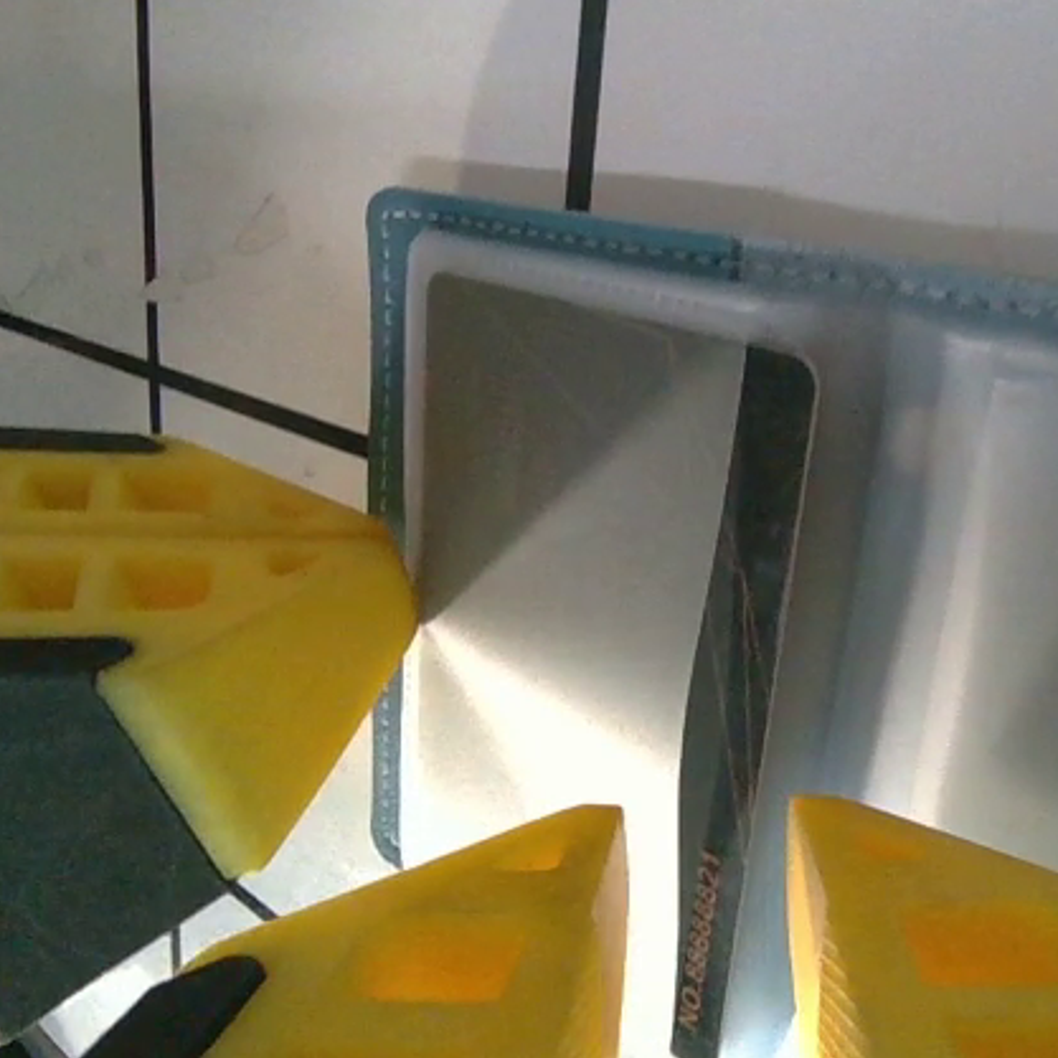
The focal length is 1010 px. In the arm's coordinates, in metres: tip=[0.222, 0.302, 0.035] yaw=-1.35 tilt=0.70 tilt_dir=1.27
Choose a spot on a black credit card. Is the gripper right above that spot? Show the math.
Black credit card: at (747, 602)
Where the gripper would land: (780, 801)
Offset right in the picture ≈ -0.003 m
Offset up in the picture ≈ 0.021 m
Picture right, in the arm's axes = (cos(yaw), sin(yaw)) = (cos(-1.35), sin(-1.35)) = (0.219, -0.976)
Picture up, in the arm's axes = (-sin(yaw), cos(yaw)) = (0.976, 0.219)
Move = offset right · picture right + offset up · picture up = -0.003 · (0.219, -0.976) + 0.021 · (0.976, 0.219) = (0.020, 0.008) m
Target = tip + move = (0.222, 0.302) + (0.020, 0.008) = (0.242, 0.310) m
Length of the move = √(0.020² + 0.008²) = 0.022 m
Lined up (within 0.02 m)? 0.022 ≥ 0.02, so no
